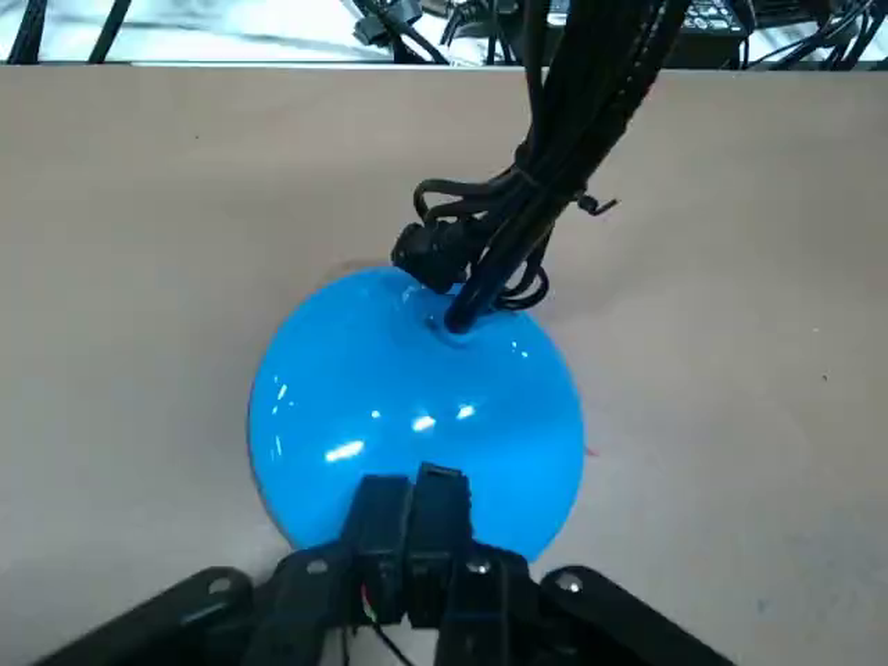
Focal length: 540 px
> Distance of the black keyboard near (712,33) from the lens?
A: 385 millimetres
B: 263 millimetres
A
